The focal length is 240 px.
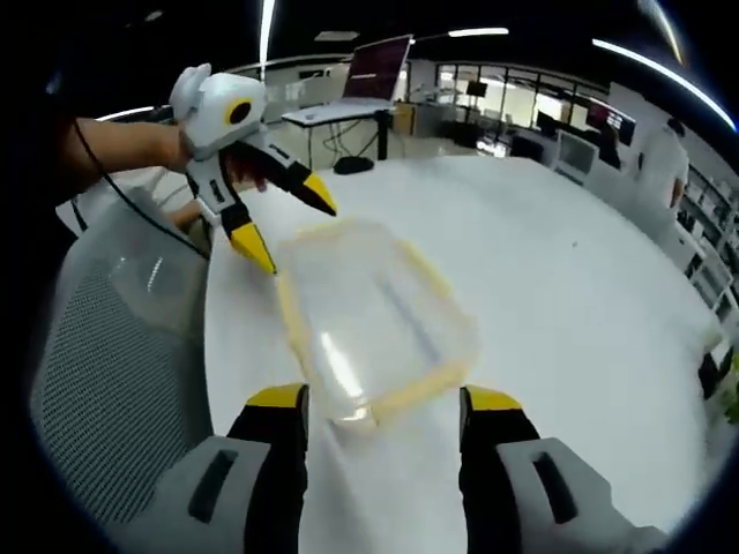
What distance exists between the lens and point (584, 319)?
0.744 feet

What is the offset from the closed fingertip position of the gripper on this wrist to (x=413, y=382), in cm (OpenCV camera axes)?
(1.7, 2.8, 5.9)

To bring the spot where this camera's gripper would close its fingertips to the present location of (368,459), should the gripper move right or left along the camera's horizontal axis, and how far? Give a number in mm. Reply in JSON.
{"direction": "left", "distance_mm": 19}

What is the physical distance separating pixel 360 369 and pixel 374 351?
0.02 metres

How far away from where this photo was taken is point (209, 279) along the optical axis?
0.27 m

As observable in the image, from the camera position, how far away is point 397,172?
539mm

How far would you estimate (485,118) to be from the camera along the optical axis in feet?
12.31

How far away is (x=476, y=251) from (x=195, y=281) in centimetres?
39.0

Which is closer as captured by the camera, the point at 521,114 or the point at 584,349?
the point at 584,349

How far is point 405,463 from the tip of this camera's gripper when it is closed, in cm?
7.7

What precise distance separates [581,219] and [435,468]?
0.61 metres

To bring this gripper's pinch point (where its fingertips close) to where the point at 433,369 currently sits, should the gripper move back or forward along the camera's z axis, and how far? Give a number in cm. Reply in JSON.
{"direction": "forward", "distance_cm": 6.8}

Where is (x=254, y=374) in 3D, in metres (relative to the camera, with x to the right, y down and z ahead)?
(-0.111, 0.084, 0.186)

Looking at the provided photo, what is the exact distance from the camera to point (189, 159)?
0.504 feet

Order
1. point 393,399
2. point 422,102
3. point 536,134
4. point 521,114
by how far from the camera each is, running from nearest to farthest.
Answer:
point 393,399 → point 536,134 → point 521,114 → point 422,102

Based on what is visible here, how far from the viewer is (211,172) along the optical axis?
0.529ft

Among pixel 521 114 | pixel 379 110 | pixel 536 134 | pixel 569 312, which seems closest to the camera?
pixel 569 312

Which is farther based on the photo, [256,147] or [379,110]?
[379,110]

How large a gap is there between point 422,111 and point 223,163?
16.317 ft

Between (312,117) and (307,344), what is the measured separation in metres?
0.58

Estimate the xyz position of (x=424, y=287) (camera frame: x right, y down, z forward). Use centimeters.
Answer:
(4.9, 0.8, 26.5)

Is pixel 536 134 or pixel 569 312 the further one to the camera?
pixel 536 134

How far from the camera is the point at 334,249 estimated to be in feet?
1.03

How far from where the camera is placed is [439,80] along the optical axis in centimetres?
380.2

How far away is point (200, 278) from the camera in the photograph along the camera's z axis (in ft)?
0.90

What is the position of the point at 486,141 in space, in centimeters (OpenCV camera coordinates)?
(208.8, -271.3, 387.0)

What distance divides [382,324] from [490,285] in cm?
13.8
